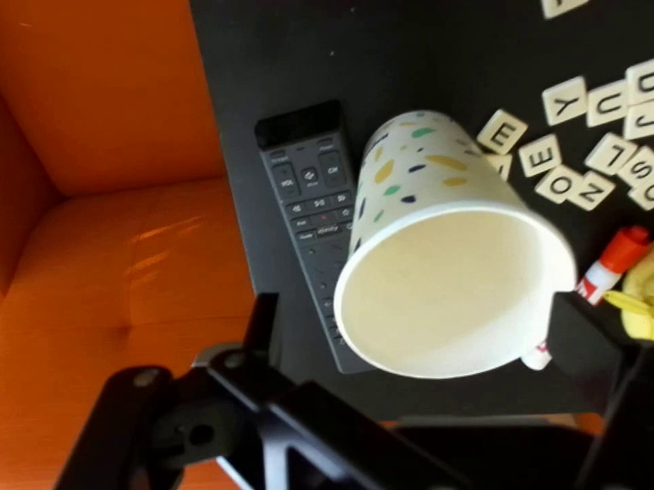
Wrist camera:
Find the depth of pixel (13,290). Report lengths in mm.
711
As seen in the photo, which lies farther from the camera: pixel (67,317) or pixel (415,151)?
pixel (67,317)
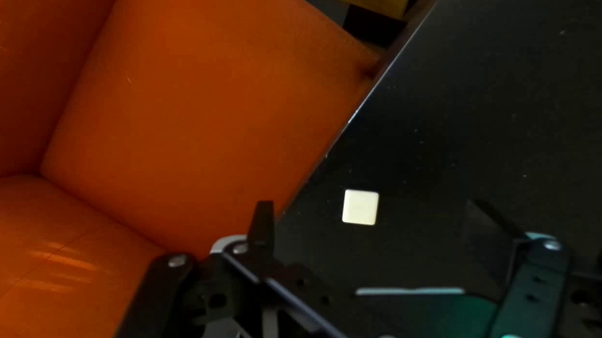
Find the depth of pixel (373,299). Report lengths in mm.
87
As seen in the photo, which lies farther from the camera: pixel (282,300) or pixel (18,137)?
pixel (18,137)
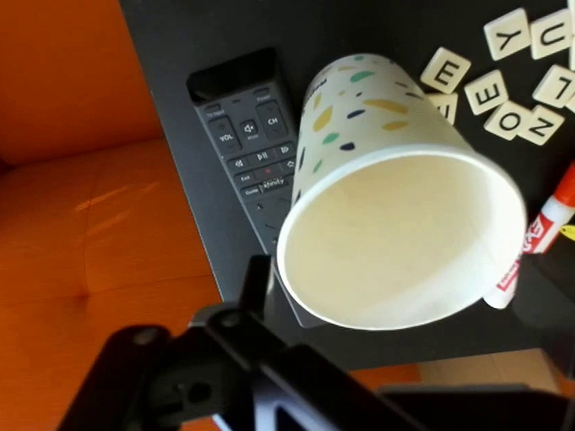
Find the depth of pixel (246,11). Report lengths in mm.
232
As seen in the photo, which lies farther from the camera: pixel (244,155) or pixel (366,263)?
pixel (244,155)
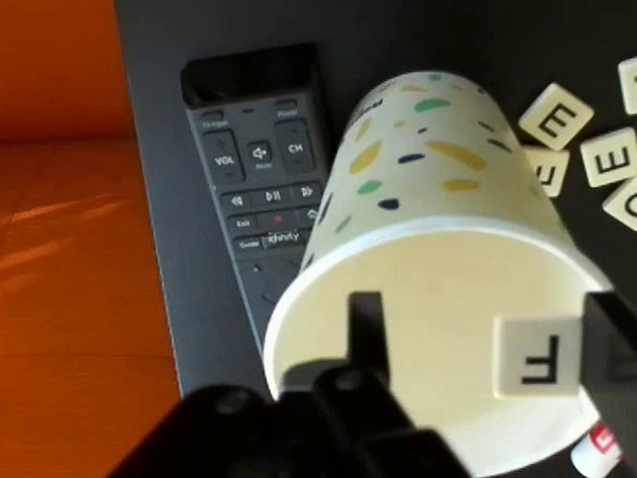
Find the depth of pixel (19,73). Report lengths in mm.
762
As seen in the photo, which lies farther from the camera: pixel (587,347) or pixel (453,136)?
pixel (453,136)
